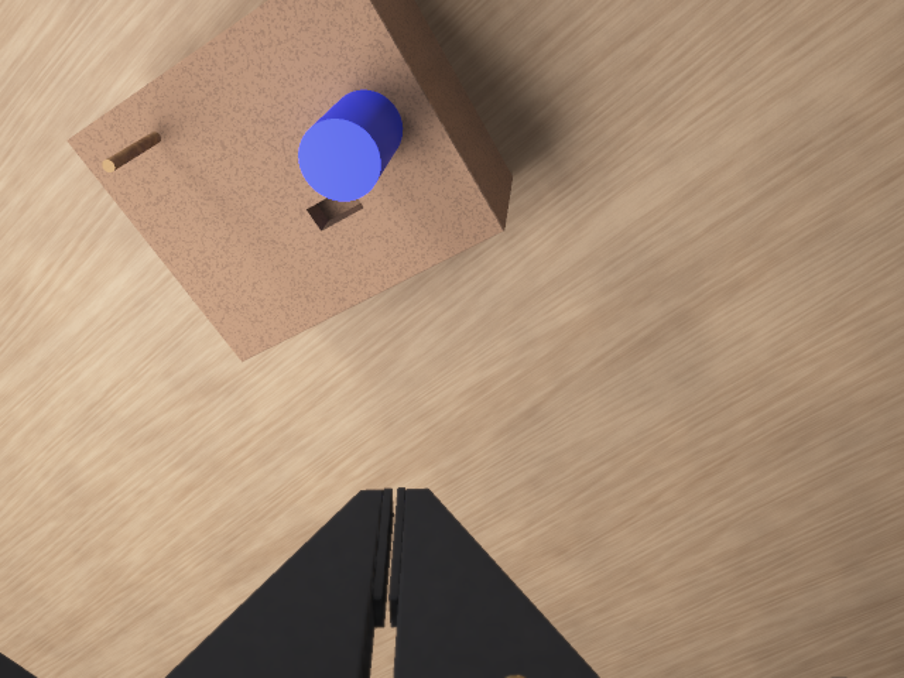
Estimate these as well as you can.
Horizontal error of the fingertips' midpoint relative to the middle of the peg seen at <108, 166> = 5 inches
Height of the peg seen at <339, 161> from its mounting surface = 2 inches
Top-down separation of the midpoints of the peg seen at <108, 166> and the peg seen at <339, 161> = 4 inches
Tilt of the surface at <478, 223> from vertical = 90 degrees
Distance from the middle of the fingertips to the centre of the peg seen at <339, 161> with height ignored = 2 inches
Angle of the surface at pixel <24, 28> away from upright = 90 degrees
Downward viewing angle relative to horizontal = 60 degrees
